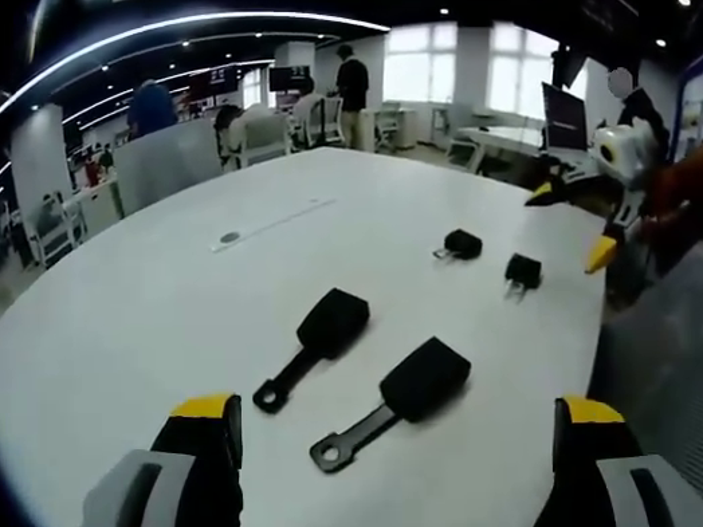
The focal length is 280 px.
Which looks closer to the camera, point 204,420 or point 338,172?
point 204,420

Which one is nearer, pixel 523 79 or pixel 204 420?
pixel 204 420

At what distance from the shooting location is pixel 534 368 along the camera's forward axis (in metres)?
0.230

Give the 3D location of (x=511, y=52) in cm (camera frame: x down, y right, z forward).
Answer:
(-318.2, 223.3, 284.9)

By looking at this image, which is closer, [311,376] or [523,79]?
[311,376]

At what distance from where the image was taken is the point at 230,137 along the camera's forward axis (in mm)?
2165

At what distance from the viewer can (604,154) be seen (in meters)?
0.212

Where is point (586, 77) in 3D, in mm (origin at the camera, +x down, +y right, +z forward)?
(-2524, 2970, 2138)

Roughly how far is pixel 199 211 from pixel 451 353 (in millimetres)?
706

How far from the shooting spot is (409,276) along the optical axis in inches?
14.95

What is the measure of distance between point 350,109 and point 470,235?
3.281 m

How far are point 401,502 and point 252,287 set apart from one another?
32.1cm

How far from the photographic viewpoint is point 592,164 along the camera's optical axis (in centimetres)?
26.1

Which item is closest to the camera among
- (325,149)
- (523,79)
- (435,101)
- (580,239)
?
(580,239)

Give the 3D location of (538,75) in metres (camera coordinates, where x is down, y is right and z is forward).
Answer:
(-2.747, 2.557, 2.742)

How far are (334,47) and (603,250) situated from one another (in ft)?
21.220

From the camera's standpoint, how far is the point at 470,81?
354.7cm

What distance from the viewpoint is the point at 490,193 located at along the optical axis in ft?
2.120

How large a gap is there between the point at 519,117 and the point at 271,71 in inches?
139.33

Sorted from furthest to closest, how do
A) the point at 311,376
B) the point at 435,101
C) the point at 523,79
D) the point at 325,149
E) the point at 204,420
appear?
the point at 435,101, the point at 523,79, the point at 325,149, the point at 311,376, the point at 204,420

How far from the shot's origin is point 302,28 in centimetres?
401.0

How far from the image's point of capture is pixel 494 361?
24.9 cm

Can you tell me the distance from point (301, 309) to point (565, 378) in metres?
0.311
